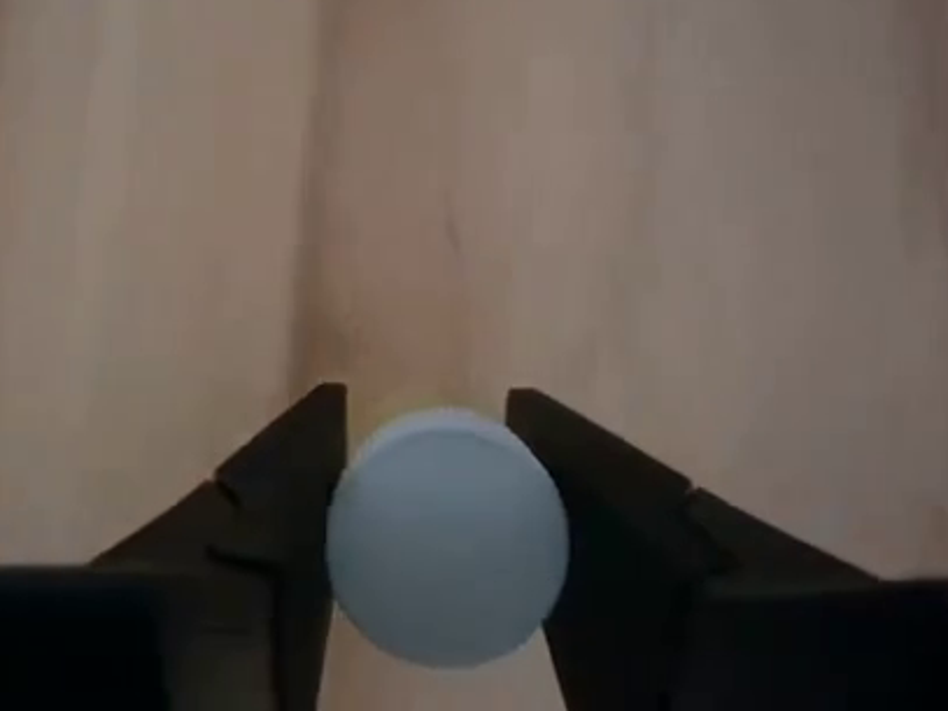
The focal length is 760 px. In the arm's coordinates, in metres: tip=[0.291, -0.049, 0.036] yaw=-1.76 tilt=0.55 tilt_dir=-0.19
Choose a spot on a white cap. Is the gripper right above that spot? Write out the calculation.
White cap: pixel (345, 514)
Spot straight below the gripper: (438, 429)
Gap right in the image ≈ -0.012 m
Gap up in the image ≈ -0.010 m
Image right, in the arm's axes = (cos(yaw), sin(yaw)) = (cos(-1.76), sin(-1.76)) = (-0.188, -0.982)
Image up, in the arm's axes = (-sin(yaw), cos(yaw)) = (0.982, -0.188)
Move = gap right × image right + gap up × image up = -0.012 × (-0.188, -0.982) + (-0.010) × (0.982, -0.188) = (-0.008, 0.014) m
New position = tip + move = (0.291, -0.049) + (-0.008, 0.014) = (0.283, -0.035) m
Distance to move = √((-0.008)² + 0.014²) = 0.016 m
Lined up (within 0.02 m)? 0.016 < 0.02, so yes
